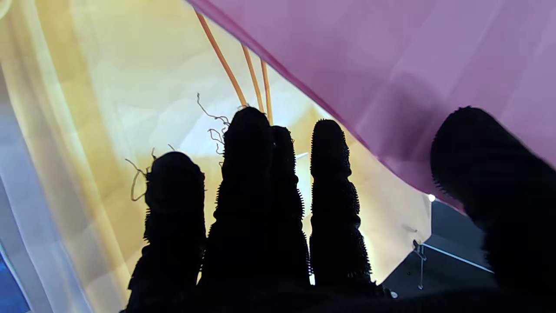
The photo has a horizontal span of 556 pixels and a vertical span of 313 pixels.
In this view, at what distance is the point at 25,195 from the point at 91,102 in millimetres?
158

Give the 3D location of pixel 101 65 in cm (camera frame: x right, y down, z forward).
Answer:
(-27.8, -14.4, 37.4)

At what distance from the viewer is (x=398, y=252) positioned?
100.8cm

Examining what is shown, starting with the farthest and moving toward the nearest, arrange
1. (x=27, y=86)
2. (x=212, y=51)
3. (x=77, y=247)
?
1. (x=212, y=51)
2. (x=77, y=247)
3. (x=27, y=86)

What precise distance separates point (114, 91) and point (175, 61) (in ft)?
0.379

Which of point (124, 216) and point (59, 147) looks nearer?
point (59, 147)

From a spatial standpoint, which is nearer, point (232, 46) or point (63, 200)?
point (63, 200)

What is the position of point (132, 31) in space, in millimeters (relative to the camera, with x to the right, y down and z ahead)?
(-246, -213, 401)

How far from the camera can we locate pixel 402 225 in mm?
1003

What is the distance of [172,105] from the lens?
0.431 metres

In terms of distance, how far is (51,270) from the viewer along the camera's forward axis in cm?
35.1

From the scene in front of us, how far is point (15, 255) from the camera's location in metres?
0.328

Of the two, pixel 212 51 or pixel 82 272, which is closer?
pixel 82 272

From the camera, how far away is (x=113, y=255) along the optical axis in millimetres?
391

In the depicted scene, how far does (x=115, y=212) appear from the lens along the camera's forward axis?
387 millimetres

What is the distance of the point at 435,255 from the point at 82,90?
3552 mm

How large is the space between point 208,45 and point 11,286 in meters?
0.495

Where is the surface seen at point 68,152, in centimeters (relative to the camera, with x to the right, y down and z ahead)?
(-31.2, -0.6, 35.2)

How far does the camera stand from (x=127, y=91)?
1.290ft

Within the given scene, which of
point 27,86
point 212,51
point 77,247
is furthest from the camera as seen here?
point 212,51

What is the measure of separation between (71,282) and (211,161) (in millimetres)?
288

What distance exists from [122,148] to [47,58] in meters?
0.159

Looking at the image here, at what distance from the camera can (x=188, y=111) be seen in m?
0.447
